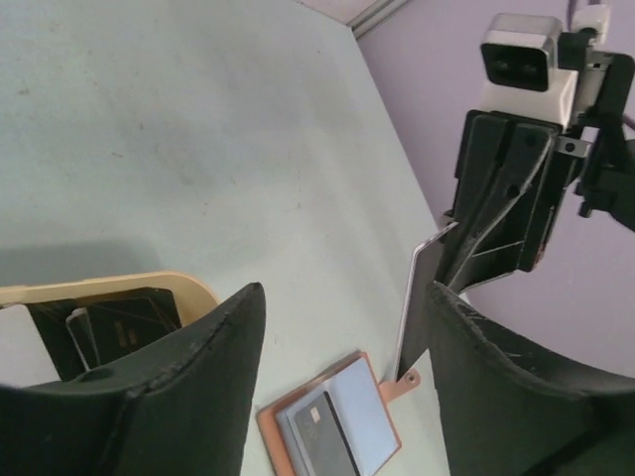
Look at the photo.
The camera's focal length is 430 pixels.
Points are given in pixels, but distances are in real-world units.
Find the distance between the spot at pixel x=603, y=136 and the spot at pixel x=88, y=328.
Approx. 366mm.

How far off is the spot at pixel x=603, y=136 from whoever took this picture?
Approx. 302mm.

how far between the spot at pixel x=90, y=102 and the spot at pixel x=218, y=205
Approx. 119mm.

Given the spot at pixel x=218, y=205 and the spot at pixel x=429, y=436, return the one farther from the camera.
The spot at pixel x=429, y=436.

